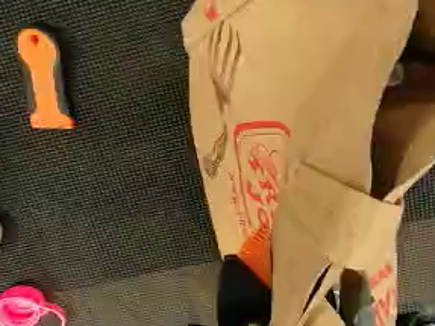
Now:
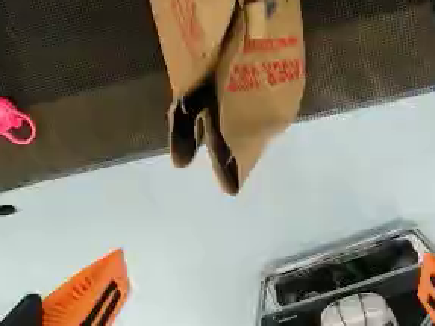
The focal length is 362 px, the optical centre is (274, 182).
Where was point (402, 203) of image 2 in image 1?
out of view
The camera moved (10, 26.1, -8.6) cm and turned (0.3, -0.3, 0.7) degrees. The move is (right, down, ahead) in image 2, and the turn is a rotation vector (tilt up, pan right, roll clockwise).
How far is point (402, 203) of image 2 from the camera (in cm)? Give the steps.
Match in image 1: out of view, so can't triangulate
Depth by eye ~ 124.1 cm
